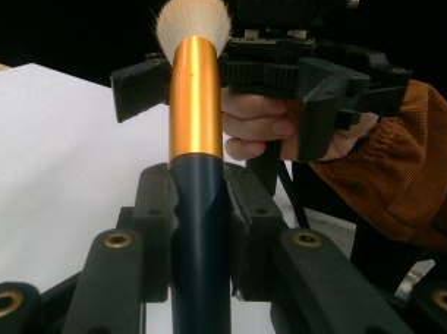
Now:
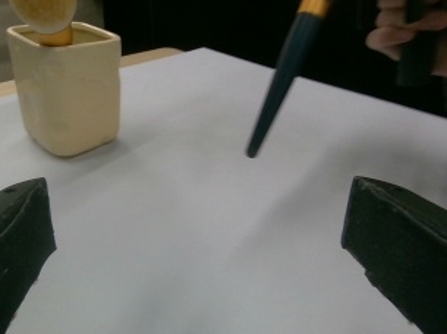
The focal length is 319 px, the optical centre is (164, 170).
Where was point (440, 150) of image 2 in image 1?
hidden
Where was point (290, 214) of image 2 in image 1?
hidden
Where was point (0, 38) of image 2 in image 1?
out of view
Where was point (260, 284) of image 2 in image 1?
out of view
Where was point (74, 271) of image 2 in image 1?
out of view
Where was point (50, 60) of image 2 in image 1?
out of view
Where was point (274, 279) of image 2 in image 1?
out of view
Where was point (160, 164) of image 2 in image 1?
out of view
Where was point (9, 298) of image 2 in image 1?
on the gripper
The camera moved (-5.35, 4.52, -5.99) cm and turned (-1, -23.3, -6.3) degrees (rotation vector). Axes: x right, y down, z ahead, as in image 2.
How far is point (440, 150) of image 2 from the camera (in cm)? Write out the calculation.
Same point in image 1: hidden, so can't triangulate
Depth ≈ 40.1 cm
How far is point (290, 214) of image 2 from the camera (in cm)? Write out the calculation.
Same point in image 1: hidden, so can't triangulate
Depth ≈ 27.8 cm
